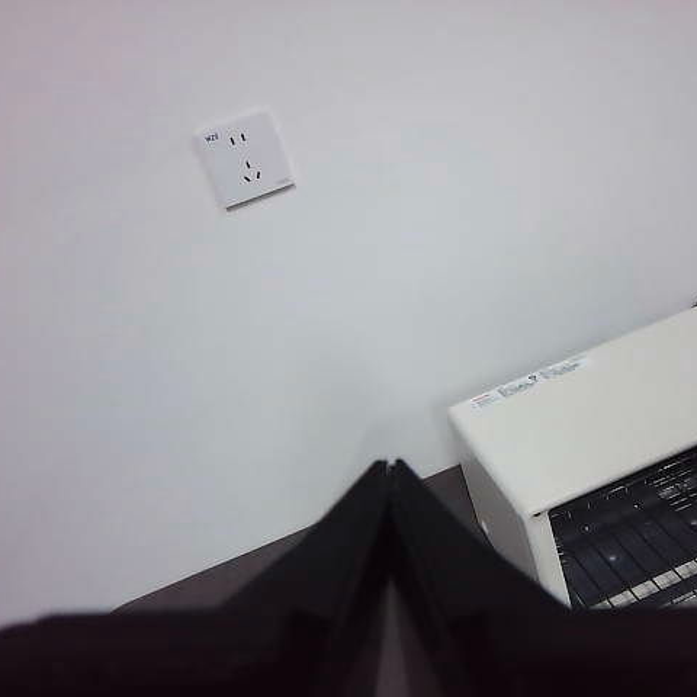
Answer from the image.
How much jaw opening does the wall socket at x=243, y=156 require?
8.9 cm
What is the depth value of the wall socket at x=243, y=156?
75.6 cm
